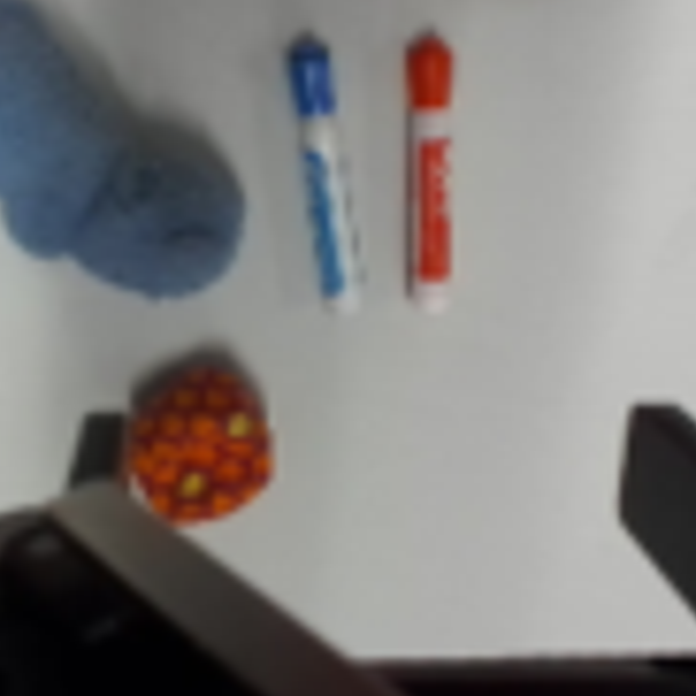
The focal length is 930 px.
how about point x=233, y=355, is it farther than 20 cm from the camera
(Y/N)

Y.

how about the red ball at pixel x=202, y=432, is it farther than 60 cm from the camera
(Y/N)

N.

how about point x=554, y=240, is it farther than 80 cm from the camera
(Y/N)

N.

how about point x=531, y=516, is it farther than 40 cm from the camera
(Y/N)

Y.

how about point x=585, y=179, is it farther than 26 cm from the camera
(Y/N)

Y.

how about point x=149, y=286, is it farther than 20 cm from the camera
(Y/N)

Y.

